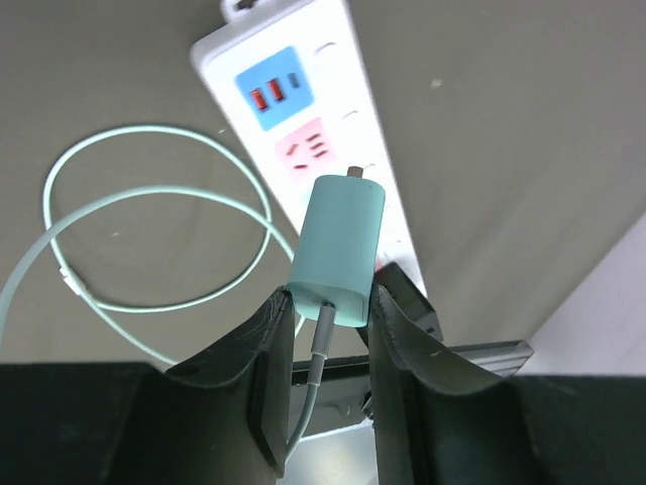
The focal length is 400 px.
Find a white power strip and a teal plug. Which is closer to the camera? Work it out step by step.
White power strip: at (281, 68), depth ≈ 19.8 cm
Teal plug: at (333, 267), depth ≈ 12.5 cm
Compare the depths: 12.5 < 19.8
Closer: teal plug
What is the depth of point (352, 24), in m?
0.23
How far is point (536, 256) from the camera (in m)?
0.52
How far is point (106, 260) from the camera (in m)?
0.25
